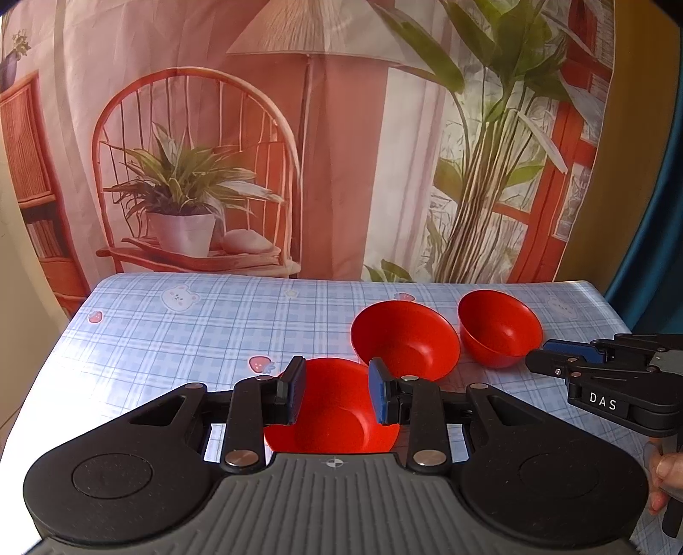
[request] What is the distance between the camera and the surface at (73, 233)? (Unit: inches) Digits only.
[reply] 19.9
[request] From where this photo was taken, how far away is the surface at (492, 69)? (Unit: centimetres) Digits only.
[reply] 32.3
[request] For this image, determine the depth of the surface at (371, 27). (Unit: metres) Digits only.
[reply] 0.305
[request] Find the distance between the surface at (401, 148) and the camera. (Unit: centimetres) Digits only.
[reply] 41.4
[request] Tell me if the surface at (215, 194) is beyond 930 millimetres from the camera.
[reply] No.
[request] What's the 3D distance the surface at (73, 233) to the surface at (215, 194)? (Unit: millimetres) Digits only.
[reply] 376
